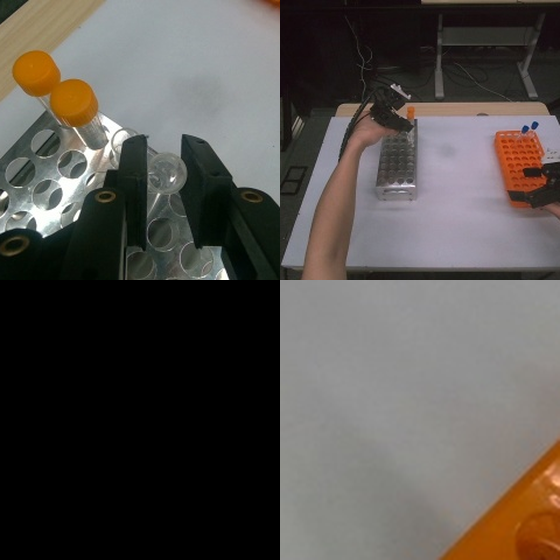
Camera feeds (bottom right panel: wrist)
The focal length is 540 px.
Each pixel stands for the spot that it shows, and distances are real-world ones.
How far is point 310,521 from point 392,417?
0.052 meters

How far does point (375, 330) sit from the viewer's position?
241 millimetres

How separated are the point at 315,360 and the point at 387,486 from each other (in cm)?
6.8

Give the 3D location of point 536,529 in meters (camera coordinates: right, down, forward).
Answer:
(0.029, 0.028, 0.151)

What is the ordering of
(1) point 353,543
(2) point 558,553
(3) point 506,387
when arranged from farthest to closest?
(3) point 506,387 → (1) point 353,543 → (2) point 558,553

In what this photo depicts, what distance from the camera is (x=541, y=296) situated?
24.4 cm

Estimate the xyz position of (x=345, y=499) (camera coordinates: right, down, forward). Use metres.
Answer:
(-0.029, 0.030, 0.206)

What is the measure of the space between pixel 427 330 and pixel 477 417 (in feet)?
0.155

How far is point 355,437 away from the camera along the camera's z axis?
0.714 ft

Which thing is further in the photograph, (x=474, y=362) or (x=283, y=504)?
(x=474, y=362)

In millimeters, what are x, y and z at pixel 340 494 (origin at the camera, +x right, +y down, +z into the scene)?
(-31, 28, 207)

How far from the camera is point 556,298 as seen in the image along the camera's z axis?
242 mm

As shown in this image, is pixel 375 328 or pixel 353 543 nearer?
pixel 353 543

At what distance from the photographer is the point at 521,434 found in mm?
214

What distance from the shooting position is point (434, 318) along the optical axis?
0.242m

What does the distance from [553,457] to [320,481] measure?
0.091 meters

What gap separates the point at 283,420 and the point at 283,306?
0.063 m

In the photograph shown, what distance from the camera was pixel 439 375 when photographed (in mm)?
228

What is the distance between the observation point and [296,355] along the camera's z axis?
9.38 inches

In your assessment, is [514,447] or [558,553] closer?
[558,553]

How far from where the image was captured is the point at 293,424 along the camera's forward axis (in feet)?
0.728

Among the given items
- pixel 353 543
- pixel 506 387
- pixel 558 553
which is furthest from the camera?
pixel 506 387
